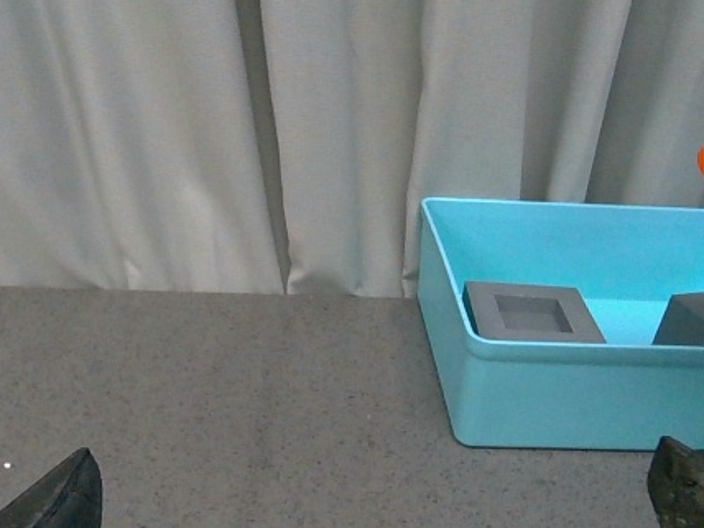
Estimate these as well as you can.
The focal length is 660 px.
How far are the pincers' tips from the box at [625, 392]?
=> Around 0.41 meters to the box at [625, 392].
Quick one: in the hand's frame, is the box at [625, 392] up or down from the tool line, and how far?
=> Move 0.19 meters down.
